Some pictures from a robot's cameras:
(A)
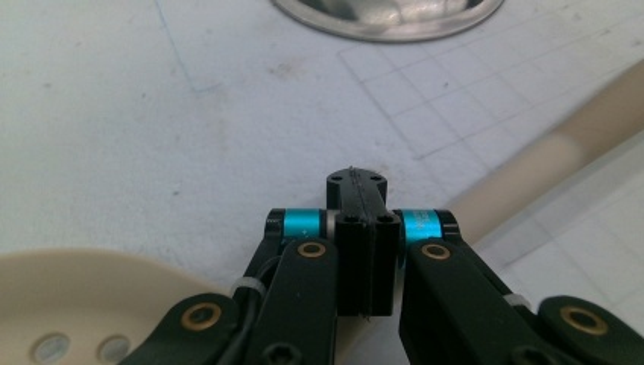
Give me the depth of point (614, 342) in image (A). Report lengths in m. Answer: 0.047 m
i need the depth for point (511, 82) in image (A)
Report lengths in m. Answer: 0.150 m
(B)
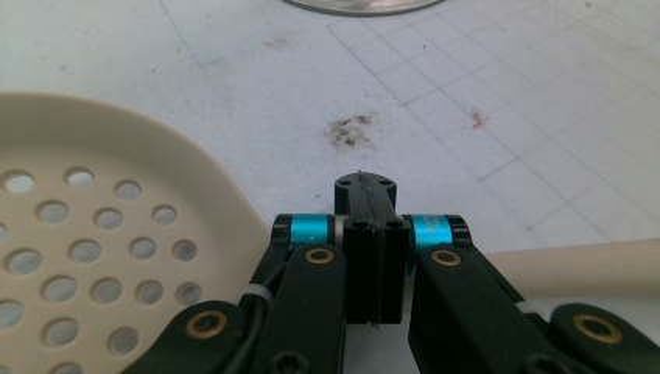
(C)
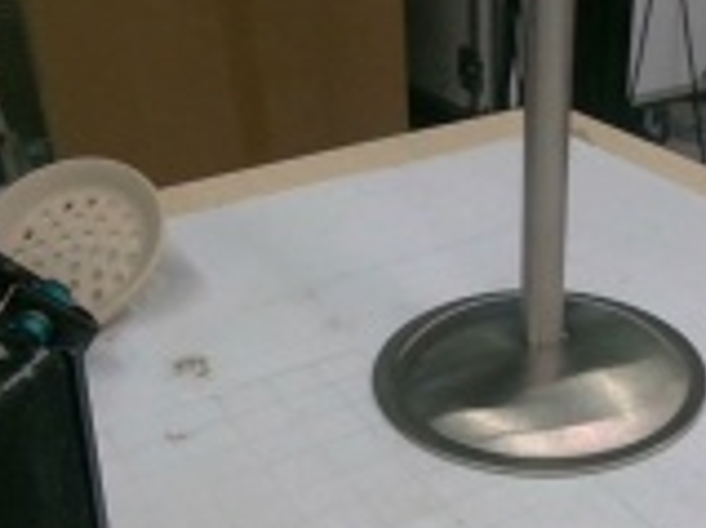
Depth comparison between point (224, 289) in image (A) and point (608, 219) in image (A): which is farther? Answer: Point (608, 219) in image (A)
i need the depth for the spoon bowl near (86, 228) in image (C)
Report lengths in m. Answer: 0.541 m
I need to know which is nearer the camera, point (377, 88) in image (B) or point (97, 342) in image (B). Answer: Point (97, 342) in image (B)
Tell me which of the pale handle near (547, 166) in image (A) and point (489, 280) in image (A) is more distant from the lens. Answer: The pale handle near (547, 166) in image (A)
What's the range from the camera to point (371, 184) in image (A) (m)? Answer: 0.089 m
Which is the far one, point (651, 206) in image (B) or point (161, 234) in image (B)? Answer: Point (651, 206) in image (B)
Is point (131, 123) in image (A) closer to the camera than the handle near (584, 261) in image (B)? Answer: No
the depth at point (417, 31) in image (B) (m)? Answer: 0.180 m
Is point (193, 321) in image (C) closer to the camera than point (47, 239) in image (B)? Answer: No
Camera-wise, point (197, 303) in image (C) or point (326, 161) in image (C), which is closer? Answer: Point (197, 303) in image (C)
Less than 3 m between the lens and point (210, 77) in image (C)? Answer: Yes
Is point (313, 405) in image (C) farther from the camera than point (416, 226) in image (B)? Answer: Yes
